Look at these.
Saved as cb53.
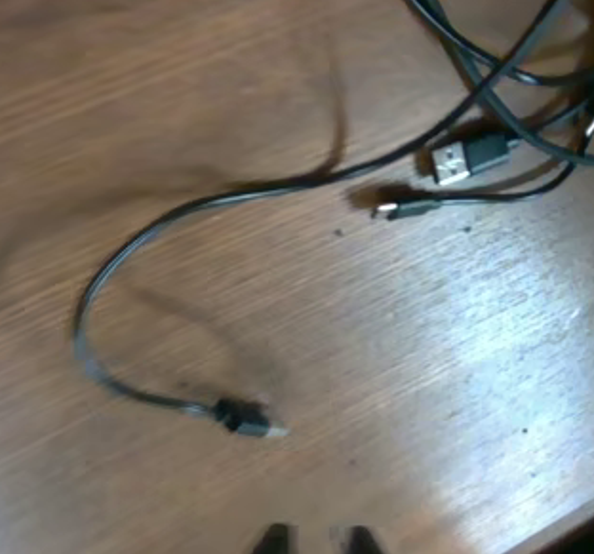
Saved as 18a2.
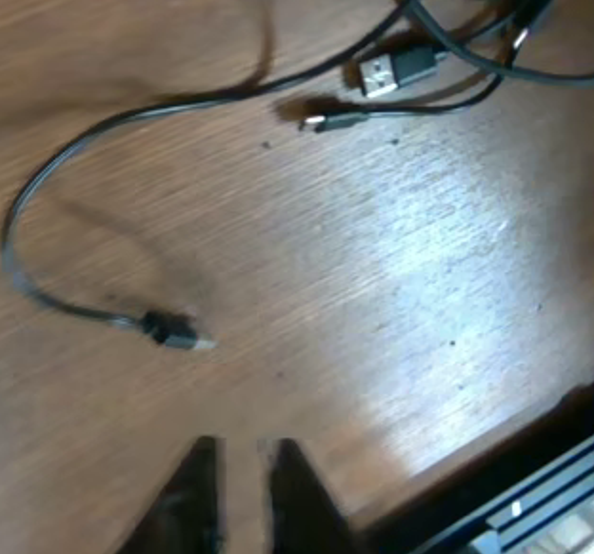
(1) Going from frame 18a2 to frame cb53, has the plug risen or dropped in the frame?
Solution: dropped
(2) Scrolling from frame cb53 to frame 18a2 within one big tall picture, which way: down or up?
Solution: down
